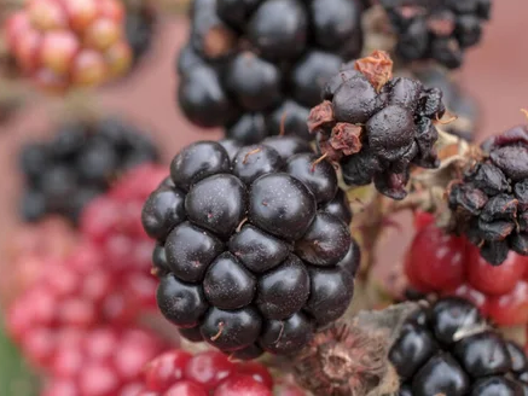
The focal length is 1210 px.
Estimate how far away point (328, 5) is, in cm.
12.8
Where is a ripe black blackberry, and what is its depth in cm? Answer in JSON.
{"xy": [251, 245], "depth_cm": 10.9}
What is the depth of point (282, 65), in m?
0.129
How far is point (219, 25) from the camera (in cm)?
13.0
